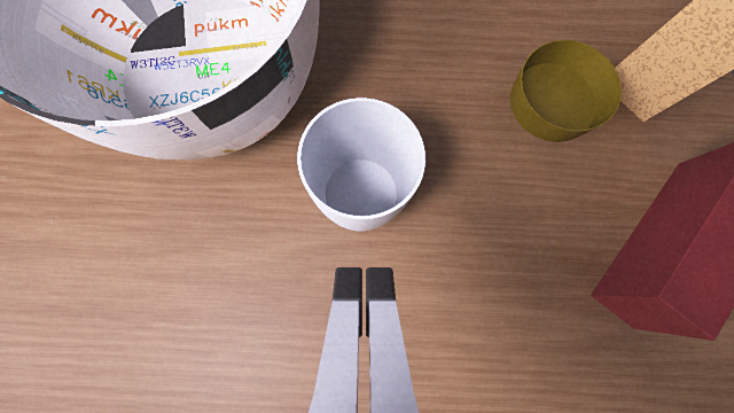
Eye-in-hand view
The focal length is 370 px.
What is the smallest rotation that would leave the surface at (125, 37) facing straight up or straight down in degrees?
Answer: 62
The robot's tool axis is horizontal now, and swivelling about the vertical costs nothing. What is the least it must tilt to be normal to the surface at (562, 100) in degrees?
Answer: 90
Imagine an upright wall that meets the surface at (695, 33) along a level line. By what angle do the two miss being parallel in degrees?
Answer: 0
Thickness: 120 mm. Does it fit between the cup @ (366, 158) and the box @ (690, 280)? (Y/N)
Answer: Y
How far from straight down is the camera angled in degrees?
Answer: 12
